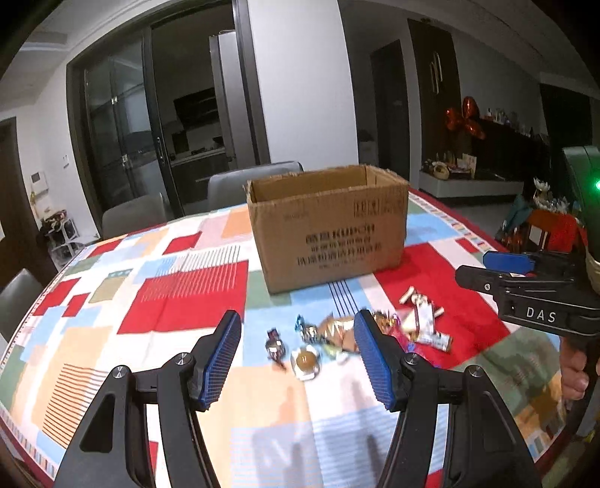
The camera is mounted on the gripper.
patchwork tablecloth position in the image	(180, 296)
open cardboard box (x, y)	(328, 229)
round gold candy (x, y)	(306, 360)
